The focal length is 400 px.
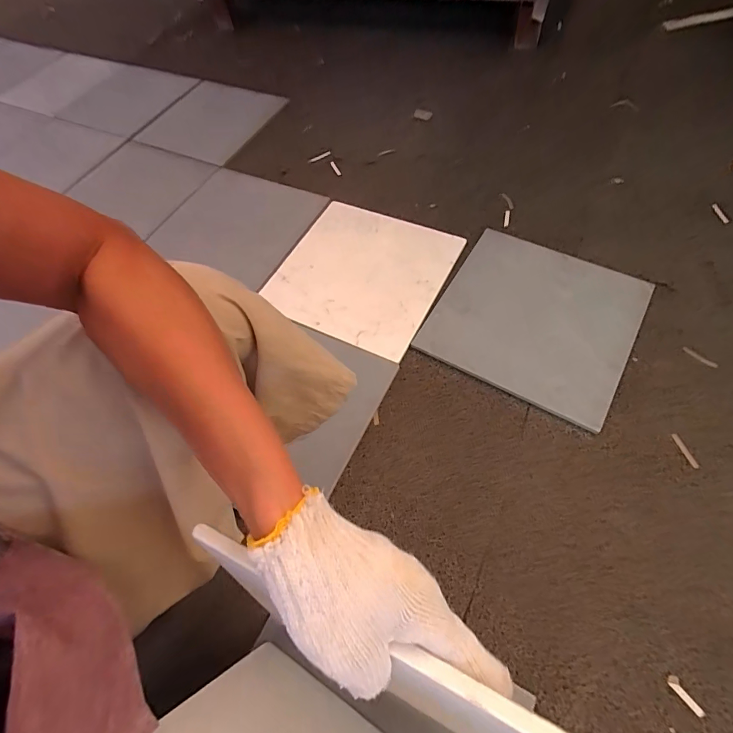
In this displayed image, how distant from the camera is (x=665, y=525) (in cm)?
52.4

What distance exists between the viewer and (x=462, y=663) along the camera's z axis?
20.5cm

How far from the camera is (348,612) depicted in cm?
18.4

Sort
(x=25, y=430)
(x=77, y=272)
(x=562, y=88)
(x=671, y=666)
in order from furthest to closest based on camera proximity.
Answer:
1. (x=562, y=88)
2. (x=671, y=666)
3. (x=25, y=430)
4. (x=77, y=272)

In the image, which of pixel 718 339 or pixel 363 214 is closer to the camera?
pixel 718 339

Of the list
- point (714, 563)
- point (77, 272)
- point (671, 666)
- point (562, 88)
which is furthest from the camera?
point (562, 88)

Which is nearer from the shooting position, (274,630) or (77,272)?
(77,272)

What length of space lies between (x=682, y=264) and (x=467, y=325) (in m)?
0.424

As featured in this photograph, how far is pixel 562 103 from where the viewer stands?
0.999 m

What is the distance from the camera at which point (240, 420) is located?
218mm

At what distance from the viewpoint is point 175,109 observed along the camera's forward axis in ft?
4.637

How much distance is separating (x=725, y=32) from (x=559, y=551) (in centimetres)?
168.7

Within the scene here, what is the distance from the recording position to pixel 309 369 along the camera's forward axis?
1.219ft

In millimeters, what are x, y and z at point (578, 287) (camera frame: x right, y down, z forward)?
(368, -137, 700)

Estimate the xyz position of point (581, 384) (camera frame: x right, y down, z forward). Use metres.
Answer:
(0.332, 0.028, 0.624)

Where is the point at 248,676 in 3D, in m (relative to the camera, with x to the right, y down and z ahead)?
(-0.115, 0.303, 0.394)

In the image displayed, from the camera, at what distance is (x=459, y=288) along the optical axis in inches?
28.30

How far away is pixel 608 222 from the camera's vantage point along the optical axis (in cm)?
80.9

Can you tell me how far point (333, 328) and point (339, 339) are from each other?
24mm

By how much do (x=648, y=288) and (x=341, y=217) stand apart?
23.30 inches

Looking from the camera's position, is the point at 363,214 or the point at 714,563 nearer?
the point at 714,563

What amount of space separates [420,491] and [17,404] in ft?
1.484

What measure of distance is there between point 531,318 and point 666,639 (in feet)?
1.491
